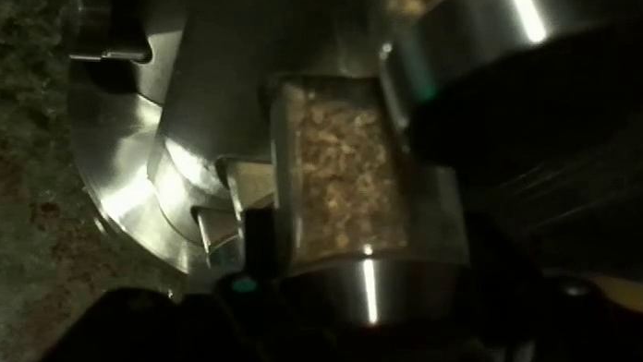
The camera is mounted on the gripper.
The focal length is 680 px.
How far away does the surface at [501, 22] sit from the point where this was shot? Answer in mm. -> 103
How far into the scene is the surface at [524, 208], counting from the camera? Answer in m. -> 0.401
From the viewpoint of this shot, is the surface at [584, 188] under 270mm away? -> No
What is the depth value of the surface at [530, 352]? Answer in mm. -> 130
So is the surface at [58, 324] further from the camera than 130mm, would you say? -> Yes
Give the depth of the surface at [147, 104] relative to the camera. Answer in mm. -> 316
